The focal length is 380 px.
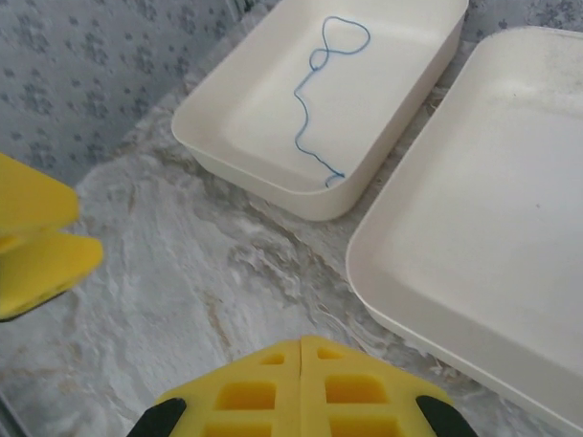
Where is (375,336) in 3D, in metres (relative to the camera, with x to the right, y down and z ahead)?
(0.080, 0.112, 0.354)

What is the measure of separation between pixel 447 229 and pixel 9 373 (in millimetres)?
518

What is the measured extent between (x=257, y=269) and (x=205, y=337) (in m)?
0.090

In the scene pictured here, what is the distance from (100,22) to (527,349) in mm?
688

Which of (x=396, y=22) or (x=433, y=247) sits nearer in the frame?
(x=433, y=247)

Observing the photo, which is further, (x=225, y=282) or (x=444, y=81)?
(x=444, y=81)

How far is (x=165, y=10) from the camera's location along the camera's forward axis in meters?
0.638

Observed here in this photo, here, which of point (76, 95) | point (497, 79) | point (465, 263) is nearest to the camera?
point (465, 263)

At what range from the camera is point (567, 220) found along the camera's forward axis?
359 mm

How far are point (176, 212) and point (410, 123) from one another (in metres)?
0.321

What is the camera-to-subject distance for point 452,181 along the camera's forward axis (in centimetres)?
41.0

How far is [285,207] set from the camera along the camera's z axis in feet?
1.393

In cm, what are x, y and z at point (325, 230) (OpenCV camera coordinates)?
(3.9, 1.4, 42.4)

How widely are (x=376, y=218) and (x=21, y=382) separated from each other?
1.421ft

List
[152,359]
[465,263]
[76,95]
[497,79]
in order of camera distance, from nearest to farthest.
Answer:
1. [465,263]
2. [152,359]
3. [497,79]
4. [76,95]

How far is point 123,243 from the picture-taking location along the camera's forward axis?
48.7cm

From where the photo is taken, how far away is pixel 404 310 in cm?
35.6

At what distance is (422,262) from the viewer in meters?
0.374

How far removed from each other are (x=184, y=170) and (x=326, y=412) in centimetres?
50.2

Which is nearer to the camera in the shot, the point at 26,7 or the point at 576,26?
the point at 576,26

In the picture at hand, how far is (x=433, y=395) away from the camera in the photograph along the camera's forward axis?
0.064 metres

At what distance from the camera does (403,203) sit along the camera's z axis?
38.8cm

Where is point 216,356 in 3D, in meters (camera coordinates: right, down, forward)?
(-0.076, 0.141, 0.382)
